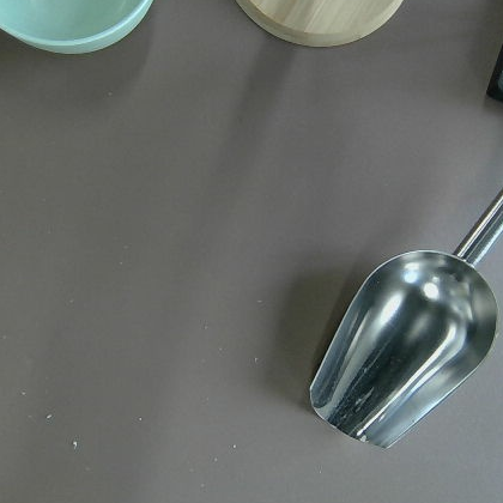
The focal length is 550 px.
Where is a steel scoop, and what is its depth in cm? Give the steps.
Location: (402, 350)
Endpoints: (401, 254), (495, 334)
Apparent span = sqrt((495 - 401)^2 + (334 - 254)^2) = 123 px
Real span ≈ 8.2 cm
Distance from the camera = focal length * real span / apparent span = 550 * 8.2 / 123 = 36.7 cm
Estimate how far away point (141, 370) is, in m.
0.398
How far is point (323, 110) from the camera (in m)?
0.420
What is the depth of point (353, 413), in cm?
39.0
